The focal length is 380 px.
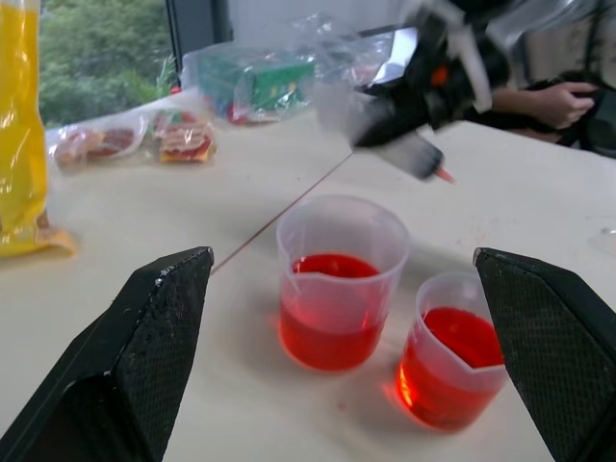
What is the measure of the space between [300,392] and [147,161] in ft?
1.228

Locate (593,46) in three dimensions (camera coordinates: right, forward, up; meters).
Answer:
(0.201, 0.267, 0.133)

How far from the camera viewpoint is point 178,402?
76mm

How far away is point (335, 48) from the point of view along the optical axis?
0.722 metres

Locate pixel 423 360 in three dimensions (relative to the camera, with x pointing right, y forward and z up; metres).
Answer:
(0.072, 0.239, -0.081)

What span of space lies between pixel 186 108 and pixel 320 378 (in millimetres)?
528

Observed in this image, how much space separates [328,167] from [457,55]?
28.9 cm

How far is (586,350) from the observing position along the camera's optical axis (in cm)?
6.2

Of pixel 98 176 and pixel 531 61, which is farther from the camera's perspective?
pixel 98 176

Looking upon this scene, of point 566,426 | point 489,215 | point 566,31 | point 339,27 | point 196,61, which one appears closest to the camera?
point 566,426

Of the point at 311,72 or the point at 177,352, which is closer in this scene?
the point at 177,352

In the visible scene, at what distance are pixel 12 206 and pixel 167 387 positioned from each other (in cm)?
36.0

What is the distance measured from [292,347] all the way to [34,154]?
297mm

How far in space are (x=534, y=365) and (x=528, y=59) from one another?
277 millimetres

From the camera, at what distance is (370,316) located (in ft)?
0.876

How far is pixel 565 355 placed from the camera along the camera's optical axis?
67mm

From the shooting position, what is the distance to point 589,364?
0.061 m

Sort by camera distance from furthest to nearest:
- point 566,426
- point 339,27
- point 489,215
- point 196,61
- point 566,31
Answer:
1. point 339,27
2. point 196,61
3. point 489,215
4. point 566,31
5. point 566,426

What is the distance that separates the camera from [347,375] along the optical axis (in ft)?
0.962

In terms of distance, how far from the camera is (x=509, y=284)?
0.085 meters

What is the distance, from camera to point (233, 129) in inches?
24.08

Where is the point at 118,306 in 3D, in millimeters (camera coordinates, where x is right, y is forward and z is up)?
(-34, 66, -13)

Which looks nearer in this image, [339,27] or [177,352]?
[177,352]
